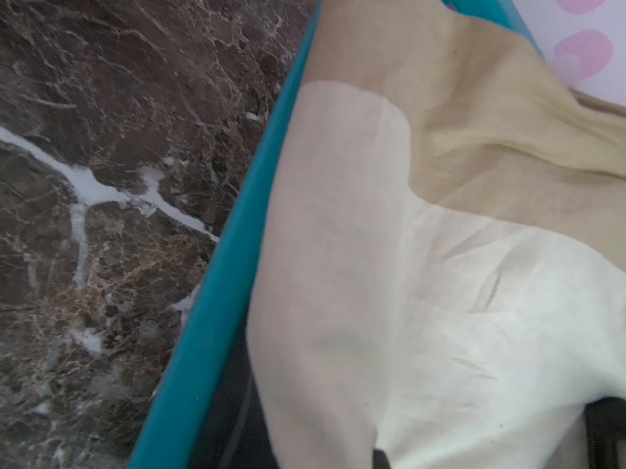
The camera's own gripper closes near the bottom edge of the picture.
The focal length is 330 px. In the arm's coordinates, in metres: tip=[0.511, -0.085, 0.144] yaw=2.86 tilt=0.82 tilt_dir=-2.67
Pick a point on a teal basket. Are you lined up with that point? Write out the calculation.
Teal basket: at (226, 290)
Going straight down, the gripper lands at: (221, 383)
Gap right in the image ≈ -0.031 m
Gap up in the image ≈ 0.047 m
Image right, in the arm's axes = (cos(yaw), sin(yaw)) = (cos(2.86), sin(2.86)) = (-0.961, 0.278)
Image up, in the arm's axes = (-sin(yaw), cos(yaw)) = (-0.278, -0.961)
Move = gap right × image right + gap up × image up = -0.031 × (-0.961, 0.278) + 0.047 × (-0.278, -0.961) = (0.017, -0.054) m
Goal = tip + move = (0.511, -0.085) + (0.017, -0.054) = (0.528, -0.139) m
Distance to move = √(0.017² + (-0.054)²) = 0.057 m
Lined up (within 0.02 m)? 0.057 ≥ 0.02, so no
